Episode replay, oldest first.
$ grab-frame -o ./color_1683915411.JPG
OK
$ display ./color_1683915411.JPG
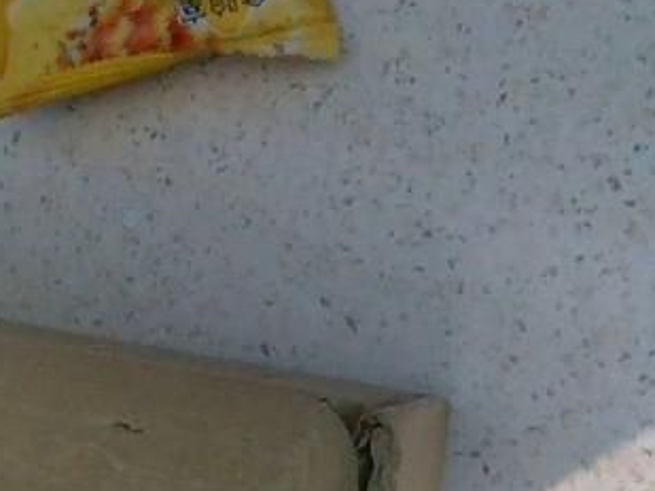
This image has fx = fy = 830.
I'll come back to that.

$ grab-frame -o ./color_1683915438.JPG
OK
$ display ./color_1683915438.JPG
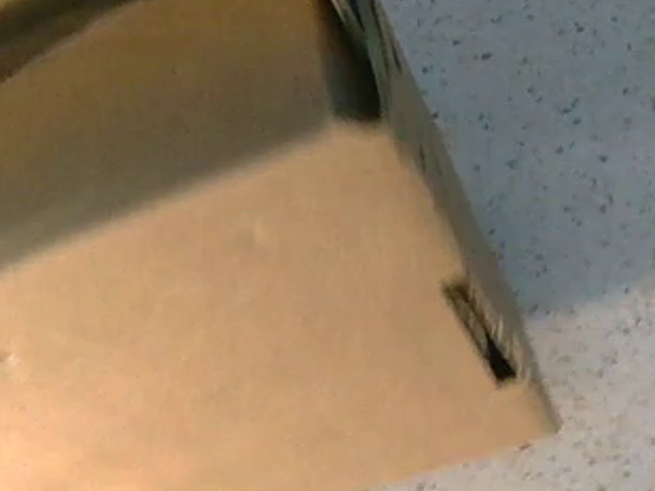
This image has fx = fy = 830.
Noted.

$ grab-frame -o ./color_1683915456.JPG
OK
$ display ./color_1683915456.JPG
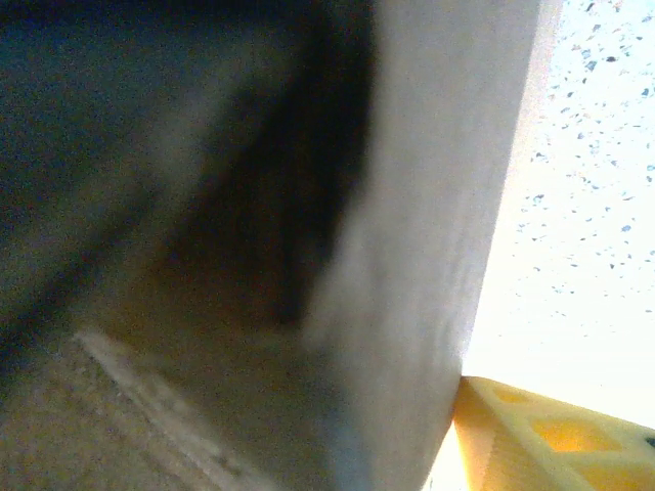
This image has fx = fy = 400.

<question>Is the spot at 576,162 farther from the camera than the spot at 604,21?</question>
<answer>yes</answer>
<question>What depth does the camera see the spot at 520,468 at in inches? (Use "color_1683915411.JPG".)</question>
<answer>10.1 inches</answer>
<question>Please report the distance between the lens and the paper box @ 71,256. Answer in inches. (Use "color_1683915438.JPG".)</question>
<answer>5.6 inches</answer>
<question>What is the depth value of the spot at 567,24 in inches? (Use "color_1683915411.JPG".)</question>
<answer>10.8 inches</answer>
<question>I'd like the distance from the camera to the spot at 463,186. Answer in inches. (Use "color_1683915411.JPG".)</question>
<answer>10.8 inches</answer>
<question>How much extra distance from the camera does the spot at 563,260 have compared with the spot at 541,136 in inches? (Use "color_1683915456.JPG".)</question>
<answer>1.4 inches</answer>
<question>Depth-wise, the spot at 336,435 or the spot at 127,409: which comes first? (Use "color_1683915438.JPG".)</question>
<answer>the spot at 127,409</answer>
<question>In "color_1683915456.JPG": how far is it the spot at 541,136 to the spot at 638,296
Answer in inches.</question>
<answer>3.8 inches</answer>
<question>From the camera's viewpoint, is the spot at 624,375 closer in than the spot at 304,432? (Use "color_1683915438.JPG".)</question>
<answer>no</answer>
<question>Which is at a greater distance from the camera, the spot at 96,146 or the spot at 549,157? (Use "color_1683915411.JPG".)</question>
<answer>the spot at 96,146</answer>
